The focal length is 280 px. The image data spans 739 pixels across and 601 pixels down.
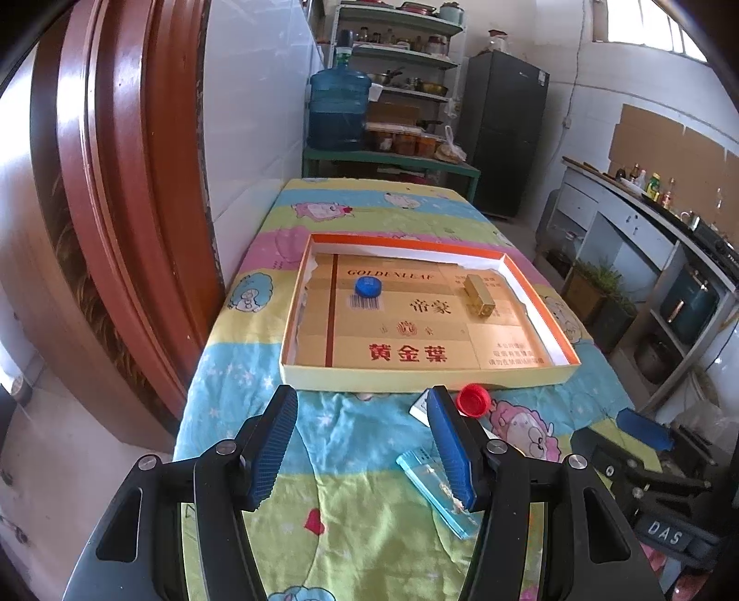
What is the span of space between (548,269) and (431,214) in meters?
1.313

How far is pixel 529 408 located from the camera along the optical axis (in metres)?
0.231

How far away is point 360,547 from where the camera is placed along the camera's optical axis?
14.1 centimetres

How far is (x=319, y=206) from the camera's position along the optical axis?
549 mm

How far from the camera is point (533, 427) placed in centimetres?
21.7

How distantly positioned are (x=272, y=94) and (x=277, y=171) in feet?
0.669

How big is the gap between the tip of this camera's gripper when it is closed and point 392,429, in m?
0.102

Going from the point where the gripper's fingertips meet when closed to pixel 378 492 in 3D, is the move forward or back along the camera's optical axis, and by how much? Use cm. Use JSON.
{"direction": "forward", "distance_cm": 4.2}

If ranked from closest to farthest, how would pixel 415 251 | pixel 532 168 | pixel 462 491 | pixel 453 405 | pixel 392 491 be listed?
pixel 462 491, pixel 453 405, pixel 392 491, pixel 415 251, pixel 532 168

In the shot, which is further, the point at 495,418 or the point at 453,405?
the point at 495,418

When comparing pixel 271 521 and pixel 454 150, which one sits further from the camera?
pixel 454 150

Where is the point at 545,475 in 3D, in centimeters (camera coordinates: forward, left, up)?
(6.3, -5.4, -4.8)

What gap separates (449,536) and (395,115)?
1.448 m

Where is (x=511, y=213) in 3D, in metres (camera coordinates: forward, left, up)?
(2.197, -1.326, 0.919)

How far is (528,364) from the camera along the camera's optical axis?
0.277 meters

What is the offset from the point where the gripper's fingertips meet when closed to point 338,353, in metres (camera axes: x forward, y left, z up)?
(0.133, 0.023, 0.000)

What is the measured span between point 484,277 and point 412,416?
0.265 meters

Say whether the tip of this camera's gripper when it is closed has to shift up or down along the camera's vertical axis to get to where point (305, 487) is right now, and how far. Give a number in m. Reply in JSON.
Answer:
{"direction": "down", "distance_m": 0.084}

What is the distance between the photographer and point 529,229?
213.8 cm

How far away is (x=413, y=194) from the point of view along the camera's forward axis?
68.3cm

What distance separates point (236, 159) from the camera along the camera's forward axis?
0.334 metres

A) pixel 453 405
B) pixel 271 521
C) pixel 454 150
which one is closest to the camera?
pixel 453 405

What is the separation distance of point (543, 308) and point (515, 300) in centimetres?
5.4

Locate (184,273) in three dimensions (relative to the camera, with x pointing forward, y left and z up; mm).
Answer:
(248, 184, 44)

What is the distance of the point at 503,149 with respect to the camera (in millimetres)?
1801

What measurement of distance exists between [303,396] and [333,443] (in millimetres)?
48

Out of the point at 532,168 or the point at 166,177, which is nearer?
the point at 166,177
